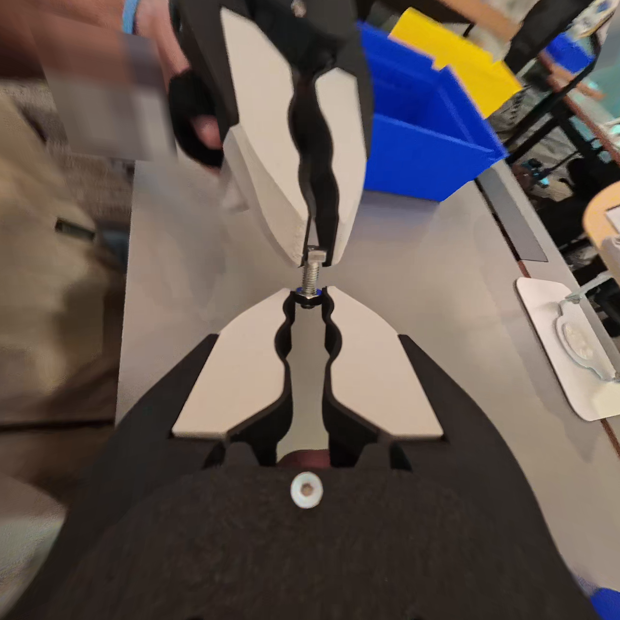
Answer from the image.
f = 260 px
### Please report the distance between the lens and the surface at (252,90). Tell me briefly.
97 millimetres from the camera.

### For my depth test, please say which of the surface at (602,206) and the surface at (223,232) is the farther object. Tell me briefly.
The surface at (602,206) is further.

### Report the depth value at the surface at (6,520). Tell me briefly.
The camera is 145 millimetres from the surface at (6,520).

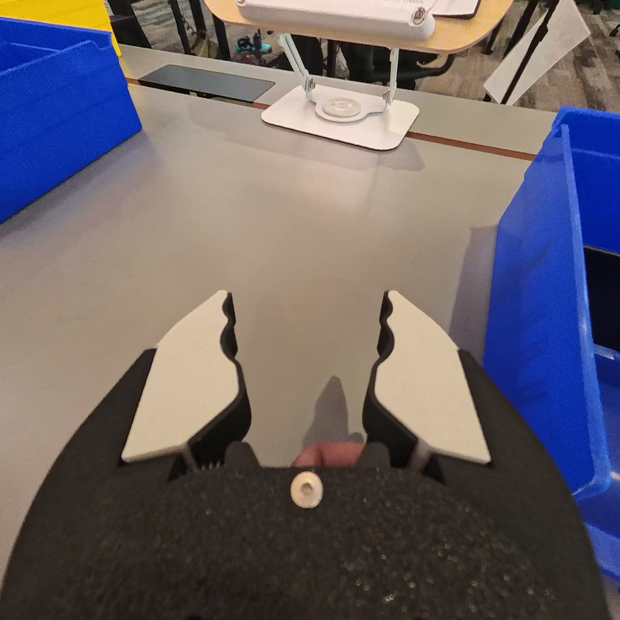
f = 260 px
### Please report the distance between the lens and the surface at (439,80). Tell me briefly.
2334 millimetres from the camera.

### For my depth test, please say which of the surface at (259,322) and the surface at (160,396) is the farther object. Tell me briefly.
The surface at (259,322) is further.

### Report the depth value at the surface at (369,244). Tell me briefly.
The camera is 269 millimetres from the surface at (369,244).

